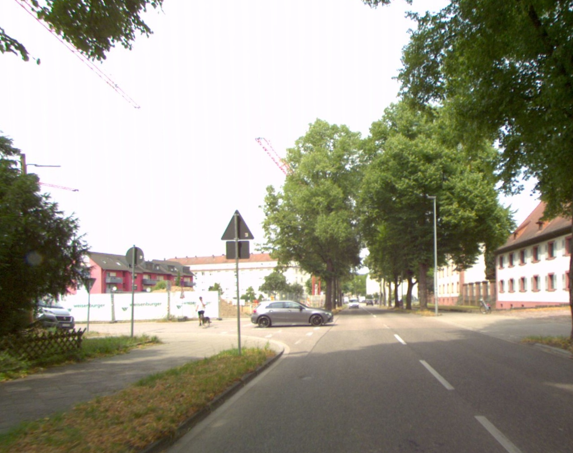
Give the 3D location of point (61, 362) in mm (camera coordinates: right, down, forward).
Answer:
(-4800, 3015, 9592)

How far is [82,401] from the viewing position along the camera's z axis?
22.0ft

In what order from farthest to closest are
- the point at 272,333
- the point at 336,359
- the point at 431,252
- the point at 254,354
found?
the point at 431,252
the point at 272,333
the point at 254,354
the point at 336,359

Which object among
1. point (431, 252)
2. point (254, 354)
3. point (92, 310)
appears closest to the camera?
point (254, 354)

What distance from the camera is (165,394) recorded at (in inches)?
263

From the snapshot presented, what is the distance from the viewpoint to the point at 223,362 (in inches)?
382

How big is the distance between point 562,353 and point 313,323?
13992 mm

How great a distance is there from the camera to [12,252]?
9891mm

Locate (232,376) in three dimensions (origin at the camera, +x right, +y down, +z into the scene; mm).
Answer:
(-1004, 2917, 7915)

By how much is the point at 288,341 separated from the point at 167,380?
8.02m

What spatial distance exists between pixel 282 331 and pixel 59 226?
11.6 m

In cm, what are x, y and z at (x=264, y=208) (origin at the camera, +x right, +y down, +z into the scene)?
(-163, -150, 3987)

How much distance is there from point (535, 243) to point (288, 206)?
24.8 metres

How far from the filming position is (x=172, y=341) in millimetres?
15453

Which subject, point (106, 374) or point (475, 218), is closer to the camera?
point (106, 374)

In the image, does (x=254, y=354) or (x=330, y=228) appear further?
(x=330, y=228)

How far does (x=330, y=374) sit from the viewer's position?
8.25m

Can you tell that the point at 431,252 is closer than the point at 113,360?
No

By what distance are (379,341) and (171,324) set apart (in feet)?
58.1

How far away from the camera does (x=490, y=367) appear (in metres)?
7.29

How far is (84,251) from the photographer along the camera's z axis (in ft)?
36.2

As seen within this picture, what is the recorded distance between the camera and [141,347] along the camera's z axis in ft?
39.2

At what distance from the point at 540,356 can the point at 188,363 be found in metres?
8.36
